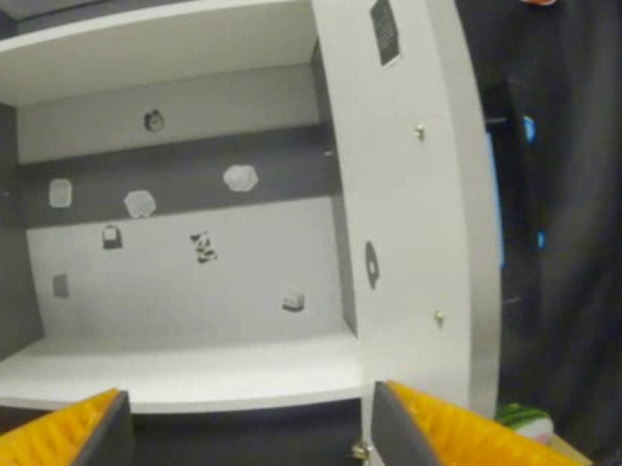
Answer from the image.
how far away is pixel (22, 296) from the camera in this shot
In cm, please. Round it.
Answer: 64cm or so.
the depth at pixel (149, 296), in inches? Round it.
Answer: Looks like 28in.
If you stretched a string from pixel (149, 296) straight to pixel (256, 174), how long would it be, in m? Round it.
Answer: About 0.28m, straight-line.
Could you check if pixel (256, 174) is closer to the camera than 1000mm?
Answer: yes
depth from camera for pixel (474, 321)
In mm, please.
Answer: Roughly 194mm.
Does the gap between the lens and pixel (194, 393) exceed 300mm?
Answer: yes
